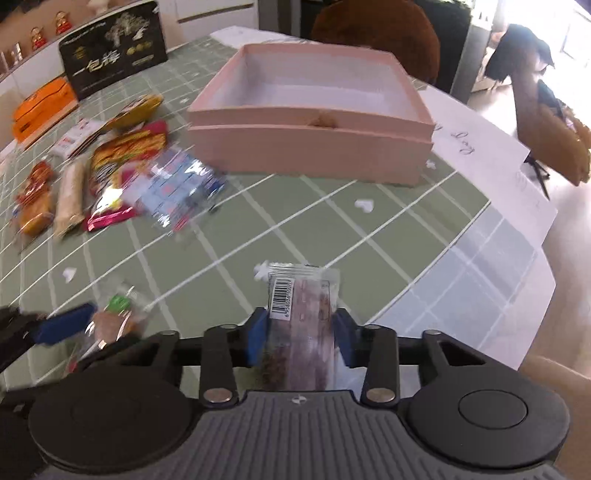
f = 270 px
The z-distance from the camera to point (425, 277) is 184 millimetres.
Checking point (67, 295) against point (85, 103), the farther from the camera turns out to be point (85, 103).
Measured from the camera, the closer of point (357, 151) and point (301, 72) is point (357, 151).
